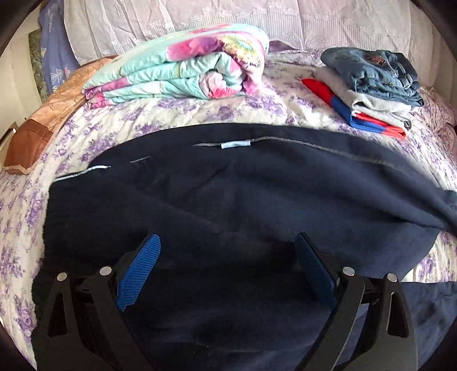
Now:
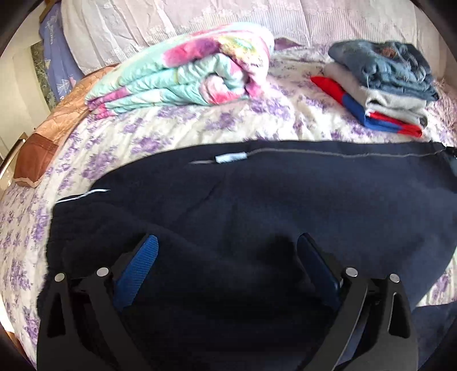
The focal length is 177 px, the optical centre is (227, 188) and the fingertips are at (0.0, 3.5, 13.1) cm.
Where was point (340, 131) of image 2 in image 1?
[328, 128]
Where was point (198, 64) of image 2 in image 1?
[201, 60]
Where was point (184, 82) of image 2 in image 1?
[185, 76]
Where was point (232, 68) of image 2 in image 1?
[232, 66]
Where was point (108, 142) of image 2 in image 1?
[108, 129]
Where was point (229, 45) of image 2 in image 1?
[231, 45]
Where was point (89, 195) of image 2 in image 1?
[89, 172]
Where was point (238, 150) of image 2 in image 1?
[241, 136]
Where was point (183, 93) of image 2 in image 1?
[184, 86]
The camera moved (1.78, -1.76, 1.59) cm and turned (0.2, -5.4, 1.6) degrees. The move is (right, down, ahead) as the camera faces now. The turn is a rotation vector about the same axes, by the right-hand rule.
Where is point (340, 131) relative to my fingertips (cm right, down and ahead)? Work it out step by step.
Same point in image 1: (328, 128)
Lens distortion: too large to triangulate
Depth ~ 19.9 cm
Right of the camera ~ 15.8 cm
Down from the camera ~ -7.9 cm
Offset = (right, down, depth) - fingertips = (15.8, -7.9, 19.9) - (0.0, 3.5, 13.1) = (15.8, -11.4, 6.8) cm
Would closing now pinch that exact spot? no
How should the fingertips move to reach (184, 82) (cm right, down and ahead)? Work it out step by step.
Same point in image 1: (185, 76)
Lens distortion: noticeable, but triangulation still works here
Corrected for the turn = (185, 76) rotated by (-0.2, 5.4, -1.6) degrees = (199, 80)
Parallax in x = 199 - 184 = 15 px
Pixels from centre = 199 - 227 = -28 px
Depth = (focal length * move right - pixels from centre * move ahead) / parallax = (177 * 1.78 - (-28) * 1.59) / 15 = (315.06 - (-44.52)) / 15 = 359.58 / 15 = 24.0 cm
Right of the camera ~ -6.9 cm
Down from the camera ~ -16.8 cm
Offset = (right, down, depth) - fingertips = (-6.9, -16.8, 24.0) - (0.0, 3.5, 13.1) = (-6.9, -20.3, 10.9) cm
Would closing now pinch that exact spot? no
